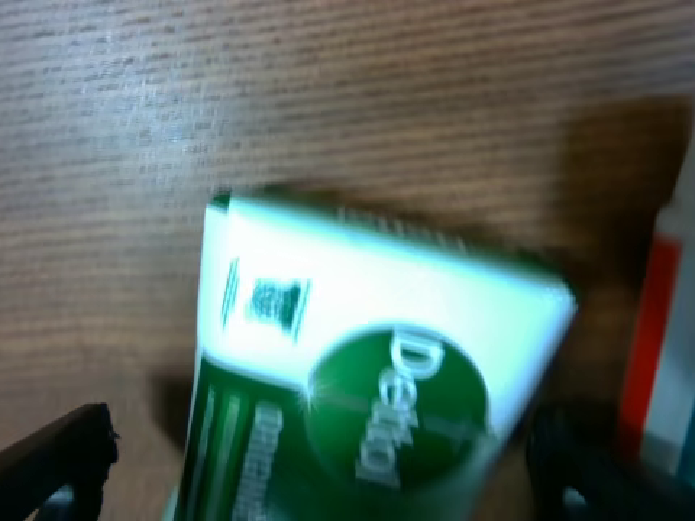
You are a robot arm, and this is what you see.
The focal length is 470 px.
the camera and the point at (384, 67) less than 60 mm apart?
No.
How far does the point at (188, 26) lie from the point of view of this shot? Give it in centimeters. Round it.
9 cm.
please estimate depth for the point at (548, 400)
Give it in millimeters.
106 mm.
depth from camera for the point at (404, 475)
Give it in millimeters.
77 mm.
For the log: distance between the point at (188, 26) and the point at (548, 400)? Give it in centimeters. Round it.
11 cm.
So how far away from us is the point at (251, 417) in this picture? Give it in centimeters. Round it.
8 cm.
